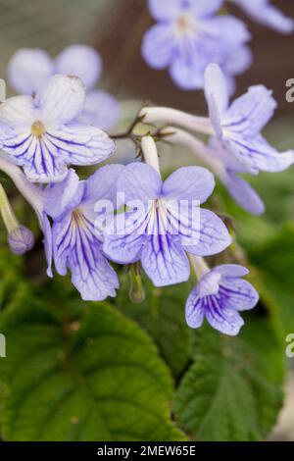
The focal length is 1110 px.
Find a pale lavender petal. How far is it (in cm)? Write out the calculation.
Pixel: (165, 261)
Edges: (149, 235), (178, 282)
Span in the image = √((178 − 149)² + (282 − 235)²) = 55 px
Actual span ≈ 1.6 cm
Depth = focal length × actual span / span in the image = 1110 × 1.6 / 55 = 32.3 cm
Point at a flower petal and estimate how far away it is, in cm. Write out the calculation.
Pixel: (79, 144)
Edges: (44, 139), (115, 149)
Span in the image = √((115 − 44)² + (149 − 139)²) = 72 px
Actual span ≈ 2.1 cm
Depth = focal length × actual span / span in the image = 1110 × 2.1 / 72 = 32.4 cm
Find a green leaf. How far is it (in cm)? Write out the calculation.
Pixel: (233, 384)
Edges: (202, 439), (269, 317)
Span in the image = √((269 − 202)² + (439 − 317)²) = 139 px
Actual span ≈ 5.3 cm
Depth = focal length × actual span / span in the image = 1110 × 5.3 / 139 = 42.3 cm
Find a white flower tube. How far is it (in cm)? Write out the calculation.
Pixel: (176, 119)
Edges: (141, 111), (213, 128)
Span in the image = √((213 − 141)² + (128 − 111)²) = 74 px
Actual span ≈ 2.4 cm
Depth = focal length × actual span / span in the image = 1110 × 2.4 / 74 = 36.0 cm
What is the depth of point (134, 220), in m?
0.322
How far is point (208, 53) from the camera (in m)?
0.477
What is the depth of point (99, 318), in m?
0.422
